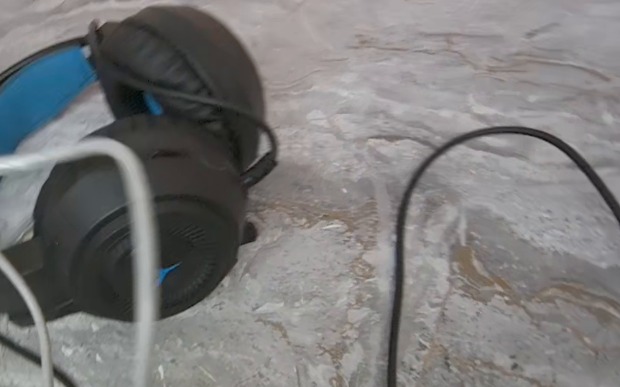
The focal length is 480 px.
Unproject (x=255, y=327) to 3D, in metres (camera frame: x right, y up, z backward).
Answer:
(-0.028, -0.066, -0.253)

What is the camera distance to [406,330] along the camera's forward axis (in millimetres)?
261

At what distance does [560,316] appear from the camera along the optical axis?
0.273m

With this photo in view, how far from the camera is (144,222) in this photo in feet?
0.603

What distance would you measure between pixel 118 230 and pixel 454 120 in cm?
22.4

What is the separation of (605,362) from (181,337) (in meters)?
0.187

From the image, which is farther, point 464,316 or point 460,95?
point 460,95

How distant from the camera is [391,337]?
0.252m

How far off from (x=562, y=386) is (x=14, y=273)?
0.809 feet

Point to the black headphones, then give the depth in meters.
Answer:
[92,211], 0.181 meters

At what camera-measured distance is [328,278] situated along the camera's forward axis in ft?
0.893

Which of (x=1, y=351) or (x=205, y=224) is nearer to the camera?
(x=205, y=224)

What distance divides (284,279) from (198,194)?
91mm

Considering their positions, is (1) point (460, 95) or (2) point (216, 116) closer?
(2) point (216, 116)

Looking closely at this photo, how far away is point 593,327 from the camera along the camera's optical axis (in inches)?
10.69

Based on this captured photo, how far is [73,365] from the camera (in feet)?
0.751

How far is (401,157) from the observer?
1.050 ft

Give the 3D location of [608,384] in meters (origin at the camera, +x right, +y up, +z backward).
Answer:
(0.119, -0.078, -0.258)
